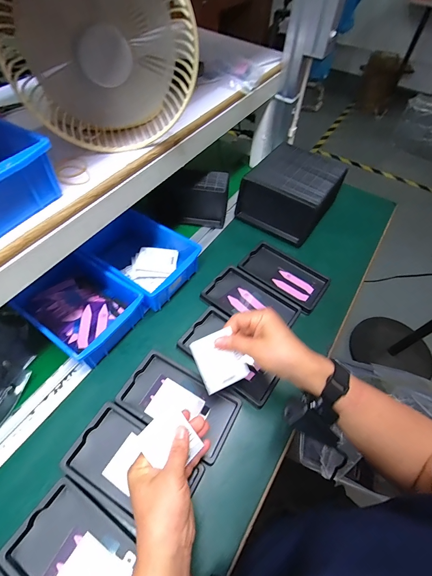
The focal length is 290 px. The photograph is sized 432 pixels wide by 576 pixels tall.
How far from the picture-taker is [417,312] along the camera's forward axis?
1.197m

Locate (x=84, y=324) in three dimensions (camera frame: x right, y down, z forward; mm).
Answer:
(-211, 59, 473)

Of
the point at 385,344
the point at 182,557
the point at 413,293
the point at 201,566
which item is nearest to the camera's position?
the point at 182,557

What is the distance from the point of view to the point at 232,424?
410 millimetres

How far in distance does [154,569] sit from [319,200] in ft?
1.871

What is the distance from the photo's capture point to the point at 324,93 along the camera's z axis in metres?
2.318

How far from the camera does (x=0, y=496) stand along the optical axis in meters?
0.360

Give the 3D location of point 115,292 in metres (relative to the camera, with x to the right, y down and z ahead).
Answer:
(-0.173, 0.008, 0.508)

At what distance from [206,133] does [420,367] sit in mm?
1240

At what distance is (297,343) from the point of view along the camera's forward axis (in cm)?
35.9

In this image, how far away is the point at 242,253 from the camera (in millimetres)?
662

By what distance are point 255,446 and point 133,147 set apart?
16.94 inches

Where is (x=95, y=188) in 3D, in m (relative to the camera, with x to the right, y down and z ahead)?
(-0.141, -0.116, 0.343)

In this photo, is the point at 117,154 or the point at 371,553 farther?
the point at 117,154

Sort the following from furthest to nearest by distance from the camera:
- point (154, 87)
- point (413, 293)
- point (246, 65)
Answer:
point (413, 293)
point (246, 65)
point (154, 87)

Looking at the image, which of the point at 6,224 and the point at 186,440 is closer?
the point at 6,224

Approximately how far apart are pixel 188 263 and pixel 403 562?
0.419 metres

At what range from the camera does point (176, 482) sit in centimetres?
28.4

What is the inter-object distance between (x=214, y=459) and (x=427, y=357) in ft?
3.882

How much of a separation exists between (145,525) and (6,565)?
182mm

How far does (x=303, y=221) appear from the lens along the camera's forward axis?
57.4 cm

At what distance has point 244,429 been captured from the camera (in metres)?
0.409

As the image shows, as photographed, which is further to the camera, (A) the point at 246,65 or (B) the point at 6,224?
(A) the point at 246,65
